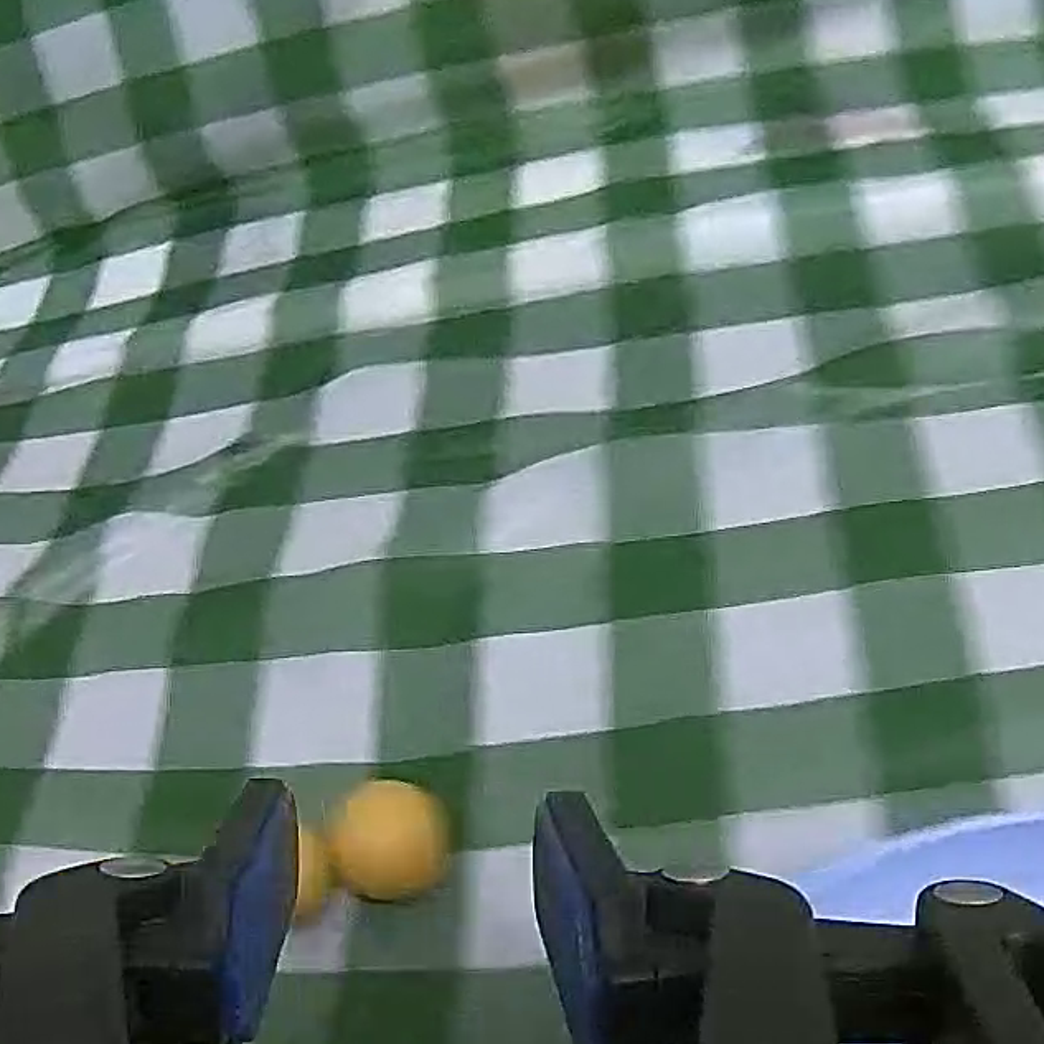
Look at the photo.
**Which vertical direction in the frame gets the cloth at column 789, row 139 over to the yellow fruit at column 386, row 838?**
Down

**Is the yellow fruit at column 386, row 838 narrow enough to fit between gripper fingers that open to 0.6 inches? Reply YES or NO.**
NO

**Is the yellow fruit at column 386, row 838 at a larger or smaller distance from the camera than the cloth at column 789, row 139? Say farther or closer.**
Closer

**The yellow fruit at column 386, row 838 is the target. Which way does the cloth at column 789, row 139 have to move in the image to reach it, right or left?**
Left

